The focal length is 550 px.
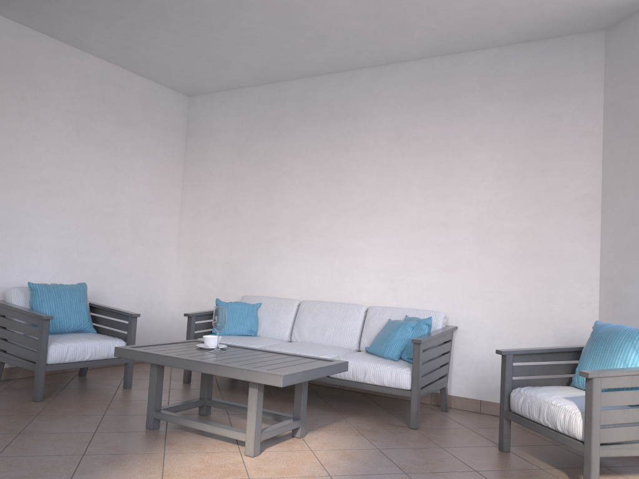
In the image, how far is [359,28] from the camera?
4256 millimetres

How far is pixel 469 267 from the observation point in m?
4.41

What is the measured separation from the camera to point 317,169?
17.1 ft

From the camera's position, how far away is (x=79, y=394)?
4130mm

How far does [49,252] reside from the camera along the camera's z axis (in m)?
4.78

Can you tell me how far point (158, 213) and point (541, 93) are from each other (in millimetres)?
3838

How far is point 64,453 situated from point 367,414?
2.04 meters

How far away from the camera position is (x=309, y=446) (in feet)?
10.4

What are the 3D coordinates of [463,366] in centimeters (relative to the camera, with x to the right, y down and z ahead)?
(113, 100, 436)

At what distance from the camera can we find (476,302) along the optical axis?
4.36 m

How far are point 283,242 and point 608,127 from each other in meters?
2.91

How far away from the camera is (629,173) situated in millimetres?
3732

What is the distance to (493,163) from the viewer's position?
4.38 metres

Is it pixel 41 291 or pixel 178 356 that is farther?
pixel 41 291

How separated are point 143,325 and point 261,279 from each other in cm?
135

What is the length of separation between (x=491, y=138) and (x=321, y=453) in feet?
9.04

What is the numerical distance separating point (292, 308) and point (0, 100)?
2.93 metres

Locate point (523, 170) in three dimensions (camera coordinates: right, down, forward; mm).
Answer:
(1572, -531, 4258)

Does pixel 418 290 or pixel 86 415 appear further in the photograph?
pixel 418 290

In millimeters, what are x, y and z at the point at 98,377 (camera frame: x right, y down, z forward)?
(-1912, 1195, 4784)

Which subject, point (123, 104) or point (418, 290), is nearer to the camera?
point (418, 290)

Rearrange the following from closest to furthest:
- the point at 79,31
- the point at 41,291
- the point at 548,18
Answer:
1. the point at 548,18
2. the point at 41,291
3. the point at 79,31

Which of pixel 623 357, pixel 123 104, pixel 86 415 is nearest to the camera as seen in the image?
pixel 623 357
